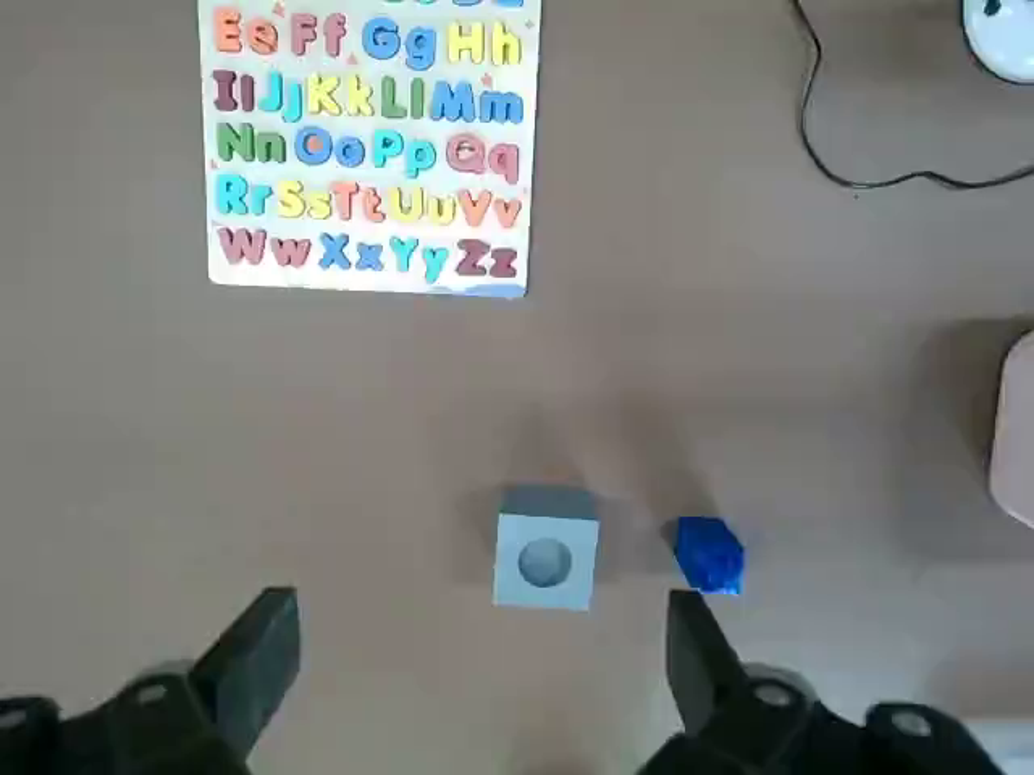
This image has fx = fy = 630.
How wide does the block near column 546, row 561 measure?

Just about 3.5 in.

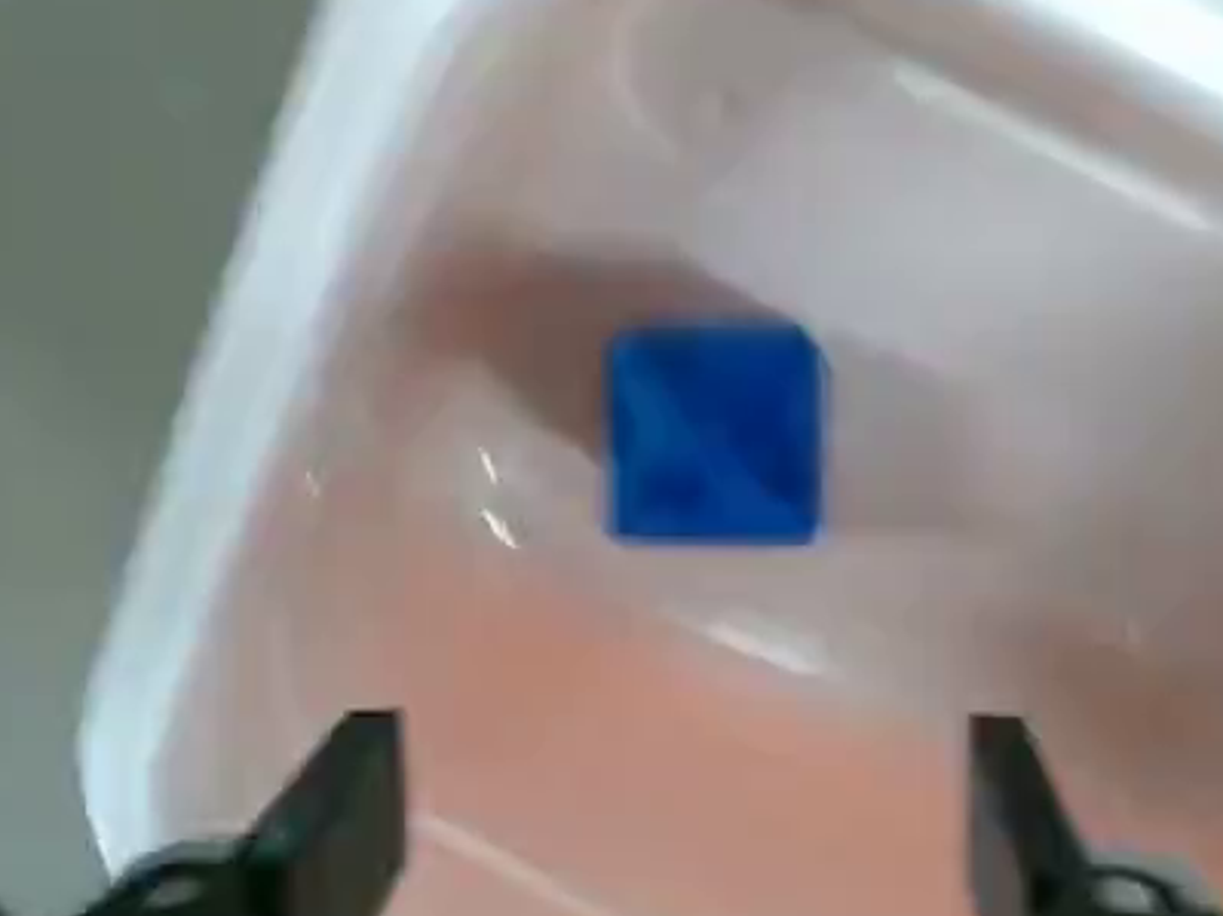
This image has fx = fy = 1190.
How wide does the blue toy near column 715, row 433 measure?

Just about 2.3 in.

